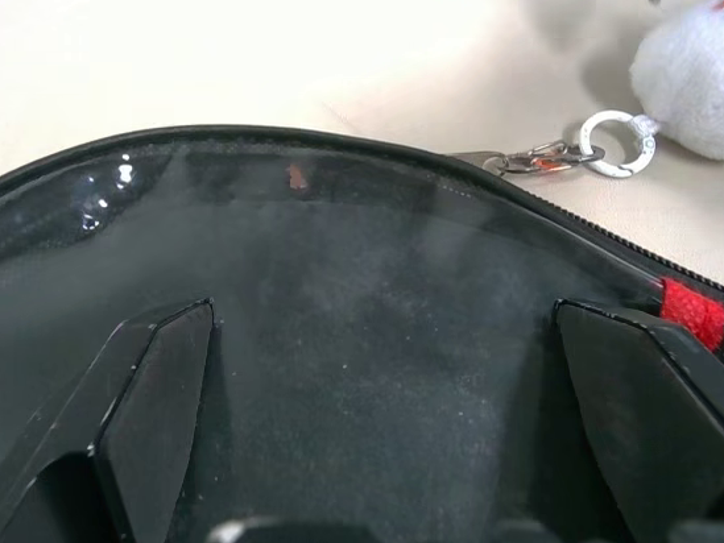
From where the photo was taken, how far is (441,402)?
98 mm

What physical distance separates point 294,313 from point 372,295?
0.054 feet

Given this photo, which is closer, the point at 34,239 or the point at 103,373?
the point at 103,373

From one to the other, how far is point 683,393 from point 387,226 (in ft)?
0.21

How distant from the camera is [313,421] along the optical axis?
0.10m

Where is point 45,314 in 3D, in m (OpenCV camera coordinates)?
(-0.066, 0.009, 0.106)

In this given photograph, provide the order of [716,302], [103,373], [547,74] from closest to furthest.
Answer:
[103,373]
[716,302]
[547,74]

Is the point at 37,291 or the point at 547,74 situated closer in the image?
the point at 37,291

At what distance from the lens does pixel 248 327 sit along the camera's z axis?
0.10 metres

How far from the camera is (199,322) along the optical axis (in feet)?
0.31

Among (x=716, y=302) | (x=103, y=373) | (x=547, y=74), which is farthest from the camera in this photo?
(x=547, y=74)

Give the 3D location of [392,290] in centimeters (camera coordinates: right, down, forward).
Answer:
(0.6, 0.4, 10.8)

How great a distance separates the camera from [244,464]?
0.300 ft

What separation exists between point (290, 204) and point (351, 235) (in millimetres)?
16

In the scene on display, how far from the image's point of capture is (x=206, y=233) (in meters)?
0.12

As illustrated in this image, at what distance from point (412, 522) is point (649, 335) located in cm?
4.8

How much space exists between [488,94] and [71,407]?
0.13 meters

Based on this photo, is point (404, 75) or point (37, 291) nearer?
point (37, 291)

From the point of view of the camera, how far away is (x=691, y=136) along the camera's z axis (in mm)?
123

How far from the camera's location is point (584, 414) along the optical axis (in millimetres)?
87

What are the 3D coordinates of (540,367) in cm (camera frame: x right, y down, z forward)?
(3.4, 1.8, 10.0)

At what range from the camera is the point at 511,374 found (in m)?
0.10

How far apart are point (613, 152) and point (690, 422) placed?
8.5 cm
